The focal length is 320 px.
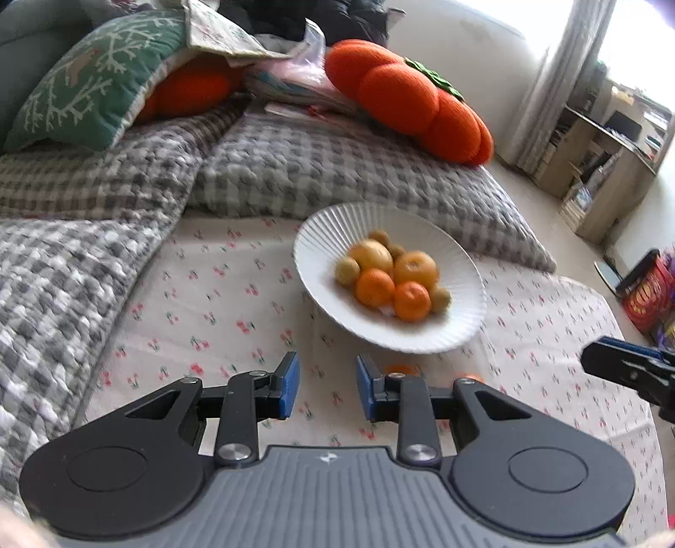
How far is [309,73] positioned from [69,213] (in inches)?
19.52

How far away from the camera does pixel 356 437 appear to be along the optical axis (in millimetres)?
236

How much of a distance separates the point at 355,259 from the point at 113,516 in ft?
1.00

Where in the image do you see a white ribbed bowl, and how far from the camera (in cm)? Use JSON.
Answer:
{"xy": [338, 228], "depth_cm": 36.0}

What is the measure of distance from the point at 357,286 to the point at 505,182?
77.84 inches

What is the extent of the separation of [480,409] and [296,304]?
0.26m

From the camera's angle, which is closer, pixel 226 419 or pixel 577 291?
pixel 226 419

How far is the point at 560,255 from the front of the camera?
4.272 feet

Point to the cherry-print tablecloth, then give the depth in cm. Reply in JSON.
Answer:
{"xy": [211, 304], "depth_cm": 29.6}

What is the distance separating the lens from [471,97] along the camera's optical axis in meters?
1.84

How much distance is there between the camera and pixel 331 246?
344 millimetres

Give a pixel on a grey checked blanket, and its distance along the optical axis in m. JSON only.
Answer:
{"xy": [316, 168], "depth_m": 0.388}

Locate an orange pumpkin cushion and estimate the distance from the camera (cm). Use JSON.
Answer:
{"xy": [404, 97], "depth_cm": 39.9}

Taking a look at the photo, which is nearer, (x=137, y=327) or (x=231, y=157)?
(x=137, y=327)

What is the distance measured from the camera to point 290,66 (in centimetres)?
50.6

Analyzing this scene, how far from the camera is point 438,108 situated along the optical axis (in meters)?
0.42

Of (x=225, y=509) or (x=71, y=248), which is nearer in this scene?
(x=225, y=509)

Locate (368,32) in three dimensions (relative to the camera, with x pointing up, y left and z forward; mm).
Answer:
(810, -130, 744)

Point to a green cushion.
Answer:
(93, 75)

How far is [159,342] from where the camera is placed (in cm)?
25.6

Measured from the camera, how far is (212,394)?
0.297ft

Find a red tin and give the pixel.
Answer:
(646, 295)

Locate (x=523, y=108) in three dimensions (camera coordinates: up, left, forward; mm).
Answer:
(1309, -1421, 1676)
